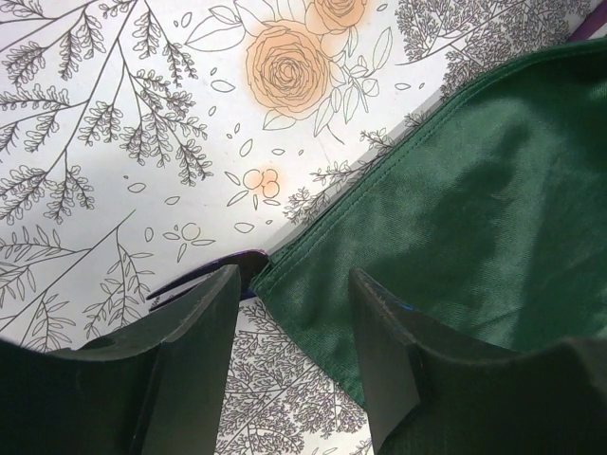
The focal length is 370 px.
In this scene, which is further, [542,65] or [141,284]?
[542,65]

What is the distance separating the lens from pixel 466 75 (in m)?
0.195

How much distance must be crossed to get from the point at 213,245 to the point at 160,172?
3.9cm

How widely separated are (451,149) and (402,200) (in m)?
0.038

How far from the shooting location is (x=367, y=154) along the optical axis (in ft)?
0.612

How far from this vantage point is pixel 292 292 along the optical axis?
0.185 meters

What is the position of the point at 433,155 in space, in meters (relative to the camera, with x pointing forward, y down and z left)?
(0.193, -0.039, -0.072)

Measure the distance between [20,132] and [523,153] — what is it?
9.57 inches

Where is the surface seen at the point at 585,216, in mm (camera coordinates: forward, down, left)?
(239, -9, -188)

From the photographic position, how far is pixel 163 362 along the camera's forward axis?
6.8 cm

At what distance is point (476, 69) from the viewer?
0.197 meters

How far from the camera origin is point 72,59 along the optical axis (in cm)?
14.0

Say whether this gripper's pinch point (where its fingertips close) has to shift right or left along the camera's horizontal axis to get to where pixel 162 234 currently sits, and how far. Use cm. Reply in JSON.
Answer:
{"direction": "left", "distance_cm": 5.7}

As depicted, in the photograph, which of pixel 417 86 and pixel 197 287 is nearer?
pixel 197 287

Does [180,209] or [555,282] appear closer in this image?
[180,209]

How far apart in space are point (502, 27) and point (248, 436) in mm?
258

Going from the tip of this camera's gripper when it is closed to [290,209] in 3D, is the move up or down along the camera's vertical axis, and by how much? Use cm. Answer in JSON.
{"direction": "up", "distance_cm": 2.9}

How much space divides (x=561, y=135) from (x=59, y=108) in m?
0.256

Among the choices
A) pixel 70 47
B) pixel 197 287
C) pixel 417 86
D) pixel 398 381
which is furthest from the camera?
pixel 417 86

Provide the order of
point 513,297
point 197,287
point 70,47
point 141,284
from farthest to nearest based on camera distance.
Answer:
point 513,297 → point 141,284 → point 70,47 → point 197,287

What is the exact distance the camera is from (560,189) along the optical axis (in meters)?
0.224

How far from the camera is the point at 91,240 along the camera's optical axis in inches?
6.10

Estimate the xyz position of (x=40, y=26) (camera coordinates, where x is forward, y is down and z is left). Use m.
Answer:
(0.135, -0.075, 0.094)

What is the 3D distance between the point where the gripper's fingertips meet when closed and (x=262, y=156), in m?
0.058

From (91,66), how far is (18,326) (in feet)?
0.361

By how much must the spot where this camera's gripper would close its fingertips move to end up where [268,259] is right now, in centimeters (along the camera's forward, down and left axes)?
(3.1, -0.4, 1.2)

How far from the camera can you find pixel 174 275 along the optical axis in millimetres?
169
